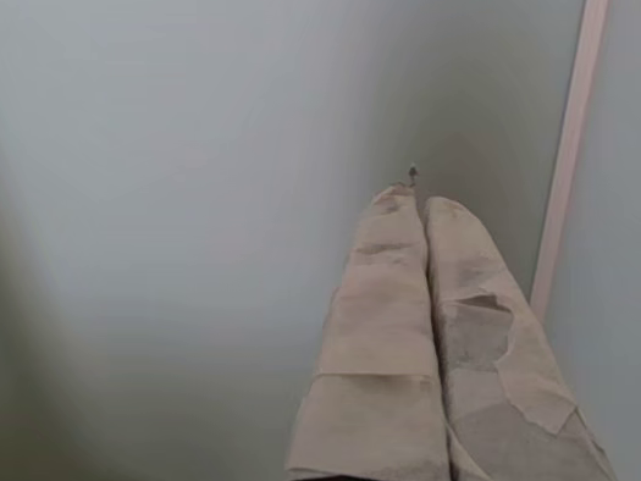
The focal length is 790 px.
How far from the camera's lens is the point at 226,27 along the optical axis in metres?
0.444

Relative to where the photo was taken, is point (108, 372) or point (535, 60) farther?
point (108, 372)

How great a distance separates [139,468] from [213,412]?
4.64 inches

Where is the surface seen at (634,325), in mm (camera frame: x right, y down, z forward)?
(223, 61, 550)

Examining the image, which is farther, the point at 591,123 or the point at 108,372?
the point at 108,372

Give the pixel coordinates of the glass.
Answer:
[111,125]

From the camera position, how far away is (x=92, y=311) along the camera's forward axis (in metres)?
0.593

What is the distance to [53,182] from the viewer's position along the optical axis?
20.56 inches

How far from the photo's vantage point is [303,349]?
1.949 feet

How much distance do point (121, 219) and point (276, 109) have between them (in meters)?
0.140

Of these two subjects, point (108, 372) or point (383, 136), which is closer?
point (383, 136)

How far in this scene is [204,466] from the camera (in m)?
0.701

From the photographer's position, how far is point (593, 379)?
1.918ft

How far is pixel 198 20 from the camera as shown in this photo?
1.456ft

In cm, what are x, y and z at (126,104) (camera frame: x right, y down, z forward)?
(-11.7, -8.2, 48.2)

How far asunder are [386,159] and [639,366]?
0.257 metres

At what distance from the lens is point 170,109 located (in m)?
0.479

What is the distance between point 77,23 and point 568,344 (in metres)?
0.391
